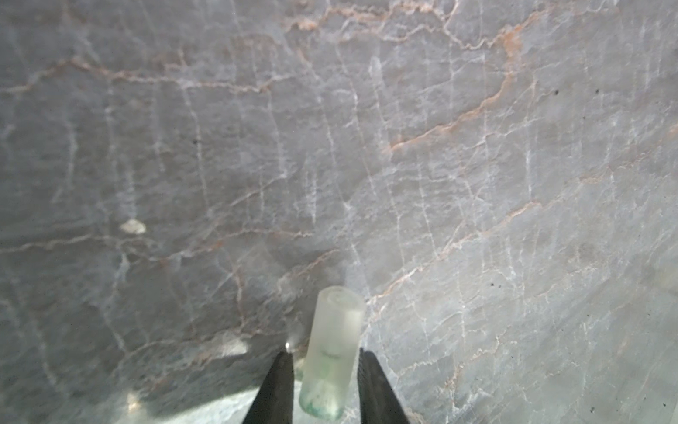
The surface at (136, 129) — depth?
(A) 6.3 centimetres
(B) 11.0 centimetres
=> A
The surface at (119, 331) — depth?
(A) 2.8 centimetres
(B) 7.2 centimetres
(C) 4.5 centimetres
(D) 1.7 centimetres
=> B
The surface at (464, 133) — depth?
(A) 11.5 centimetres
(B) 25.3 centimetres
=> A
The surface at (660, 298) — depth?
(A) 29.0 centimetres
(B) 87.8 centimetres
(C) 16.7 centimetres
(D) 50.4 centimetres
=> A
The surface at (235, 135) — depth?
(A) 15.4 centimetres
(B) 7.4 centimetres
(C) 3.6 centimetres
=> B
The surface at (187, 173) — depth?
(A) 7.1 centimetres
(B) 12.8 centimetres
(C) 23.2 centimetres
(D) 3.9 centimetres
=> A
